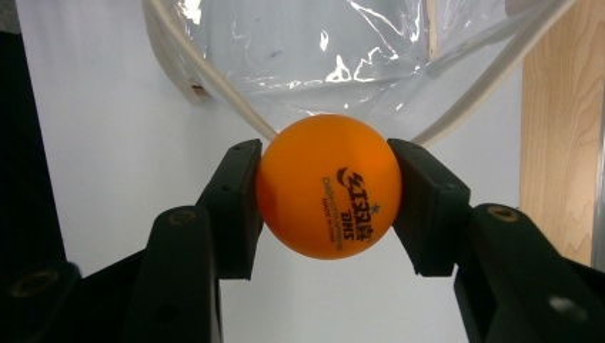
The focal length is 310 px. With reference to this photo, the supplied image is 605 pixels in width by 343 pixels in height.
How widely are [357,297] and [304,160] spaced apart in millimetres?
305

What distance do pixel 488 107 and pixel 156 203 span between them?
360 millimetres

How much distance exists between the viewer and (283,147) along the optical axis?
8.9 cm

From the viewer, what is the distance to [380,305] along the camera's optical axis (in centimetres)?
34.7

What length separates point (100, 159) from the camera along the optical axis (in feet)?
1.064

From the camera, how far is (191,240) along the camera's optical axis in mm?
64

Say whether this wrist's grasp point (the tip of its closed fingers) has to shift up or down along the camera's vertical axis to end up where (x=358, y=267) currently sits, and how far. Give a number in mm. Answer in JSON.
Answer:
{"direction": "down", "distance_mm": 100}

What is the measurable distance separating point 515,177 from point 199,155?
0.333m

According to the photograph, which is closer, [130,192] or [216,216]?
[216,216]

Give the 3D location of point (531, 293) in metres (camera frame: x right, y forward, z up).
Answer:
(0.038, 0.050, -0.020)

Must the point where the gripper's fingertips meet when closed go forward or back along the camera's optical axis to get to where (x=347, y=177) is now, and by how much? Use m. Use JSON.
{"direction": "back", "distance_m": 0.031}

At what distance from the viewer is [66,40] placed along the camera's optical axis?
1.007ft

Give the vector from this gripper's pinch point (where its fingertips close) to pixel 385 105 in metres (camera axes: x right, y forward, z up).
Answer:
(0.077, 0.203, 0.074)

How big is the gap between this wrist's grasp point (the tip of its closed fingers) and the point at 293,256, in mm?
243

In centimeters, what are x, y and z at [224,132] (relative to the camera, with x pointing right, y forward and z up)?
(-8.0, 32.0, 4.0)

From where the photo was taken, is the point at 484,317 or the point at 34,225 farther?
the point at 34,225

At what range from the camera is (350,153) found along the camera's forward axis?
84 millimetres

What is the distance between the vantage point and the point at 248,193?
0.082 m

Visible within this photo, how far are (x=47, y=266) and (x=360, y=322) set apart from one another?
349mm

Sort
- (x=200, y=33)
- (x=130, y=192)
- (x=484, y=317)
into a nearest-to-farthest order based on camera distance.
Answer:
1. (x=484, y=317)
2. (x=200, y=33)
3. (x=130, y=192)

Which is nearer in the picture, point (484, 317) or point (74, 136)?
point (484, 317)

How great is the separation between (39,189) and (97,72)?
20.7cm

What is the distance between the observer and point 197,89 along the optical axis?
0.852ft

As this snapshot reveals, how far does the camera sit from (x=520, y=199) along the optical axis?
0.329 meters

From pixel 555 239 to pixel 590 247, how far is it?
42 millimetres

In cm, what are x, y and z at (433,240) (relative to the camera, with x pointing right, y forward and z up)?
(3.3, 7.9, -1.8)

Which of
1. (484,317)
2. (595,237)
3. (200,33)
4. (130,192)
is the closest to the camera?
(484,317)
